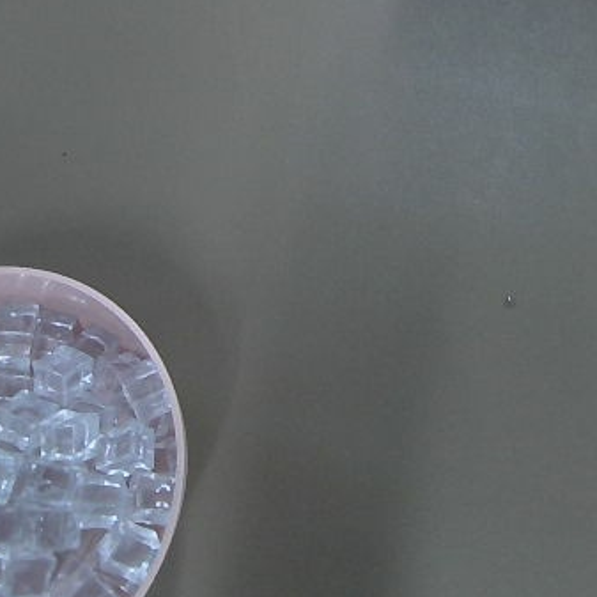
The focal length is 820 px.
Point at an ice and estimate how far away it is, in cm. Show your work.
Position in the image: (130, 546)
Edges: (114, 577), (140, 526)
Size in the image = √((140 − 114)² + (577 − 526)²) = 57 px
Actual size ≈ 2.8 cm
Depth = focal length × actual size ÷ size in the image = 820 × 2.8 ÷ 57 = 40.3 cm
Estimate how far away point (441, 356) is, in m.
0.486
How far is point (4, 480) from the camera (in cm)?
41.4
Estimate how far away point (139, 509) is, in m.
0.412
